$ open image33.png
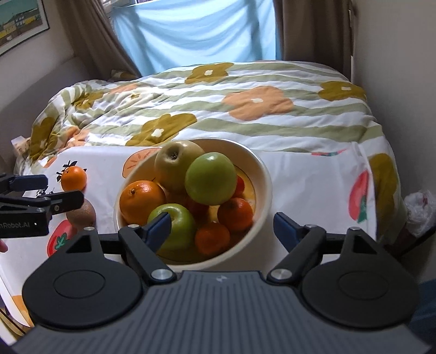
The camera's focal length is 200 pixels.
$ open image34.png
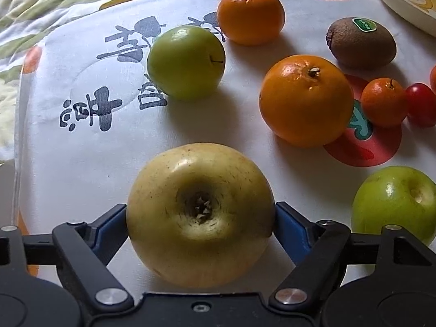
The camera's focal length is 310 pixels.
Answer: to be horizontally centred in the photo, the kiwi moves left.
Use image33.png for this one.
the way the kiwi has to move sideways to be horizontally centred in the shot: right.
